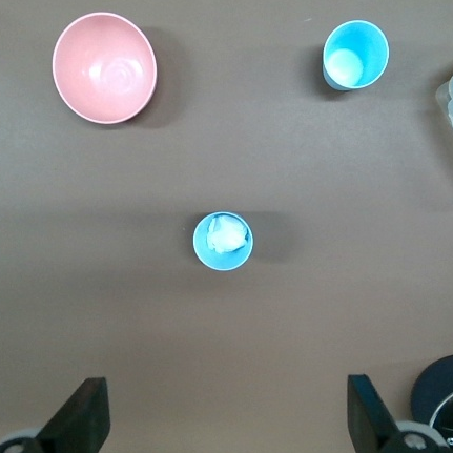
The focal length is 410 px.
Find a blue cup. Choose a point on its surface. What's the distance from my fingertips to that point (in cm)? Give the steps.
Where the fingertips would meet: pixel (229, 381), depth ~ 16.4 cm
Blue cup: pixel (356, 46), depth ~ 53.0 cm
Forward = object depth - fingertip depth = 53.0 - 16.4 = 36.6 cm
Right of the fingertips ~ 14.3 cm
Down from the fingertips ~ -30.4 cm
Straight-line distance = sqrt(forward**2 + right**2 + down**2) = sqrt(36.6**2 + 14.3**2 + (-30.4)**2) = 49.7 cm
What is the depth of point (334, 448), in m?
0.660
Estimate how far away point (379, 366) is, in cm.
63.1
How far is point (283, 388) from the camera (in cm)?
64.3
